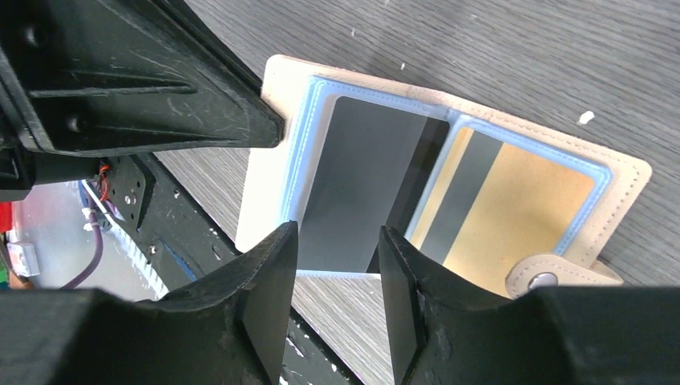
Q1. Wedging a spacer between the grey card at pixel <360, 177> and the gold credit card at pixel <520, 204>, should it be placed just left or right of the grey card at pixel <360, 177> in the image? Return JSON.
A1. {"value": "right"}

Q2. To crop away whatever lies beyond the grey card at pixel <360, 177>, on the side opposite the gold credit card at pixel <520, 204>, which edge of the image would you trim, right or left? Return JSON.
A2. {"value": "left"}

